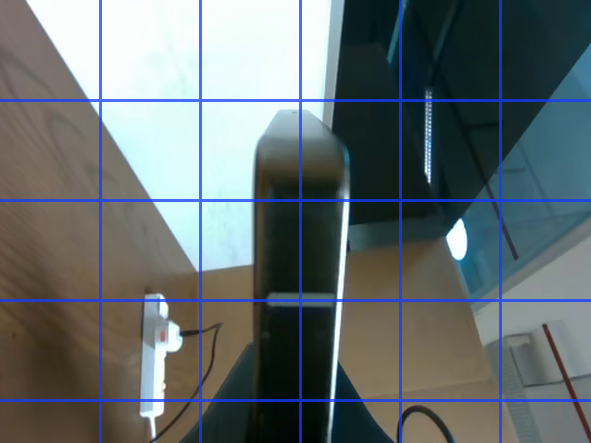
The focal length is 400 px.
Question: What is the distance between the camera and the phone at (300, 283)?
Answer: It's 5.8 cm away.

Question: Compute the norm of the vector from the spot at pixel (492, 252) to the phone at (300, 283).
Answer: It comes to 338.4 cm.

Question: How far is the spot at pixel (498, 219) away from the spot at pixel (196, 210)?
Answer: The distance is about 269.4 cm.

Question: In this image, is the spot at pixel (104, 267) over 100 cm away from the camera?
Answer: no

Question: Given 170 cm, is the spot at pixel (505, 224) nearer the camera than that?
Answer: no

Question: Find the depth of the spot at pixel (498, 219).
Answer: I'd estimate 296.7 cm.

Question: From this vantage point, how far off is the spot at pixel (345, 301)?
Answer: Looks like 114.7 cm.

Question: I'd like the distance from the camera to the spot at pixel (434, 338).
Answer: 108.9 cm, roughly.

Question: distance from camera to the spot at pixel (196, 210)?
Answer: I'd say 90.2 cm.

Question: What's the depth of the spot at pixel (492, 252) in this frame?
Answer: The depth is 308.0 cm.

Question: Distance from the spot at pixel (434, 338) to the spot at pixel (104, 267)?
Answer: Roughly 86.6 cm in a straight line.

